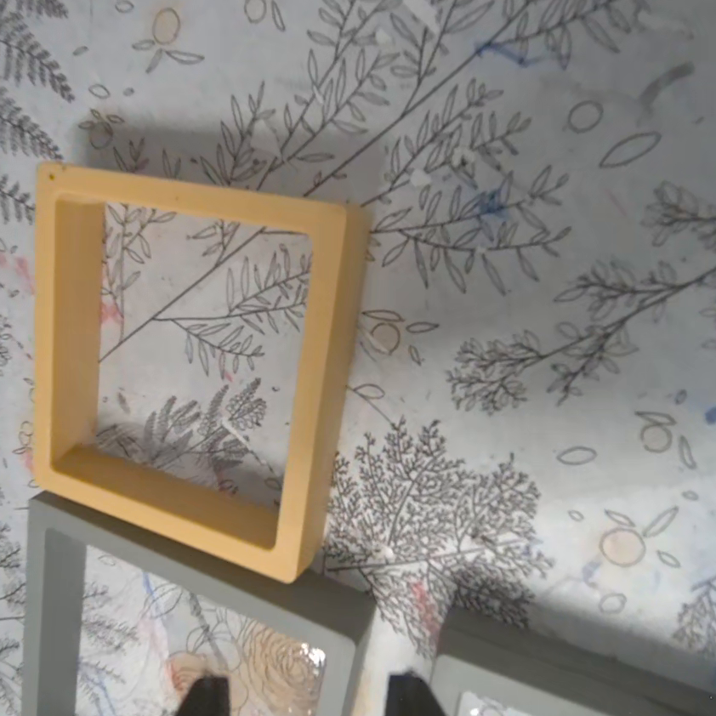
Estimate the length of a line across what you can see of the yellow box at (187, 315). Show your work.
True size ≈ 8.8 cm
Opposite edges: (156, 532), (206, 186)
Size in the image = √((206 - 156)² + (532 - 186)²) = 350 px
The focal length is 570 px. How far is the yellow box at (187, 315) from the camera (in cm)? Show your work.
Distance from the camera = focal length × true size / size in the image = 570 × 8.8 / 350 = 14.3 cm
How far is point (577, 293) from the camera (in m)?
0.128
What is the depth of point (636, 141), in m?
0.119
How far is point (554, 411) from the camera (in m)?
0.135
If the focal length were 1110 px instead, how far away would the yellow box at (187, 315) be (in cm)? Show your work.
Distance from the camera = focal length × true size / size in the image = 1110 × 8.8 / 350 = 27.9 cm
